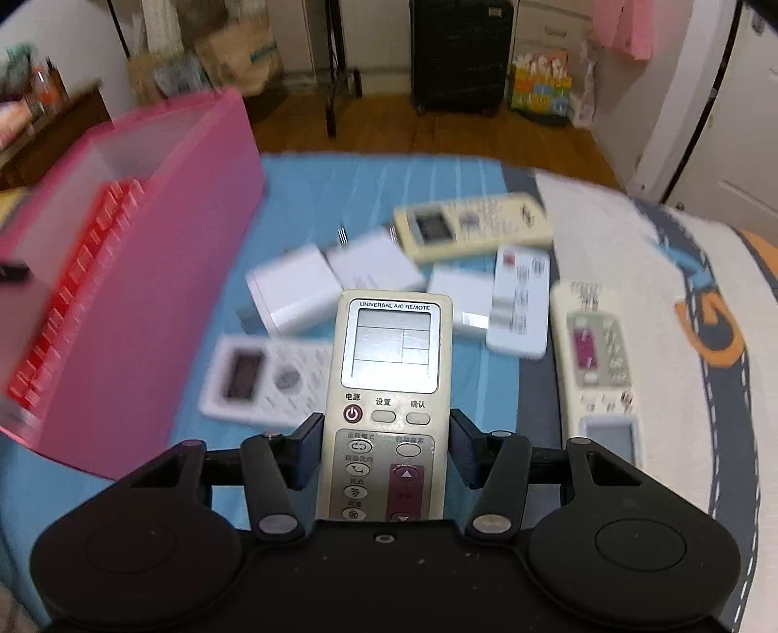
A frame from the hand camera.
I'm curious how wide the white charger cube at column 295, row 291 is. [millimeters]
54 mm

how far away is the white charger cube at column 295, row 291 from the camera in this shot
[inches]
8.9 in

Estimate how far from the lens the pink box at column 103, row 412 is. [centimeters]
14.6 cm

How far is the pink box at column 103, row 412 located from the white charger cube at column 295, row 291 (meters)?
0.139 m

